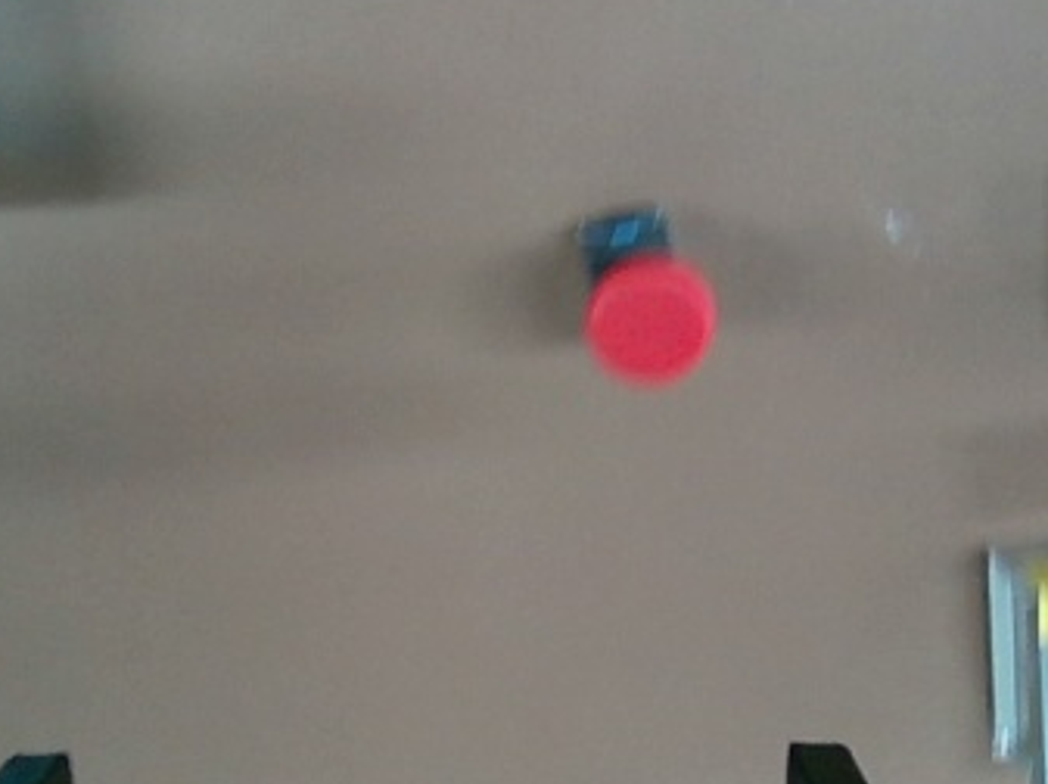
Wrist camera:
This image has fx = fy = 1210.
Question: Tell me how far into the scene the red button @ column 651, row 309 sits, measured from the camera. [centimeters] Round it. Number only.
Answer: 35

Question: How wide is the red button @ column 651, row 309 where the fingers would close on it, in centimeters? Round it. Number only.
Answer: 4

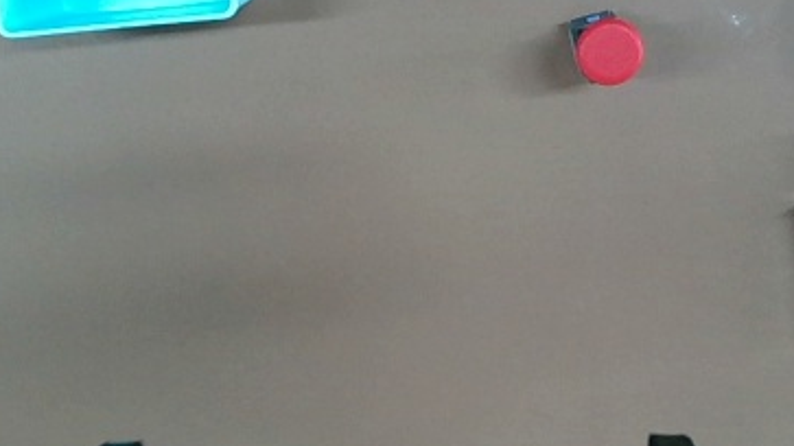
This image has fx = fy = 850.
Question: Tell me how far into the scene the red button @ column 611, row 51 sits, measured from the camera. [centimeters] Round it. Number only.
Answer: 48

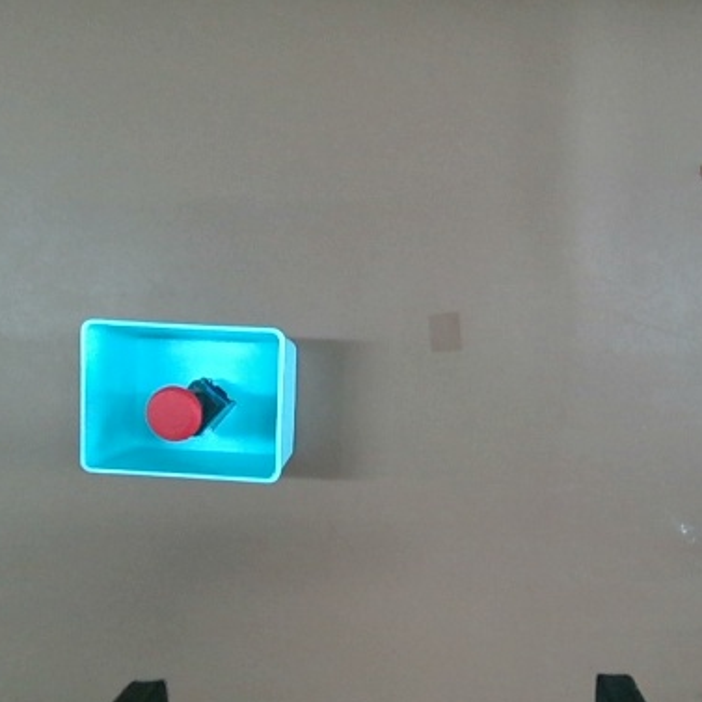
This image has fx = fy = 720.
Question: Tell me how far into the scene the red button @ column 175, row 412 sits, measured from the camera. [centimeters] Round it. Number only.
Answer: 50

